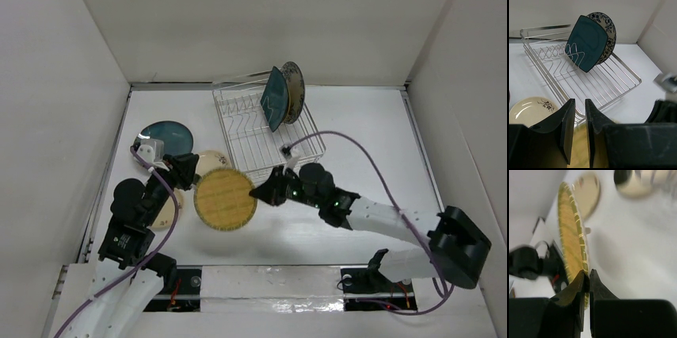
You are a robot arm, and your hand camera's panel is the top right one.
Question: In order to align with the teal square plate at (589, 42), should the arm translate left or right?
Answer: right

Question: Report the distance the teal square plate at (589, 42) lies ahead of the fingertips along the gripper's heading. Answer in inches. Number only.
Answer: 15

